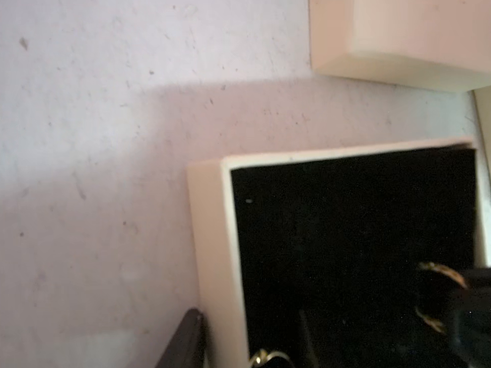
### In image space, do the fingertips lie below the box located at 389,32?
yes

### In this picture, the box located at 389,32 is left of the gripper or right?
right

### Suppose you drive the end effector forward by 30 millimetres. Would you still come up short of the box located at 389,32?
yes

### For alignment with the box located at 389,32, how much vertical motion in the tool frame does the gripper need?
66 millimetres up

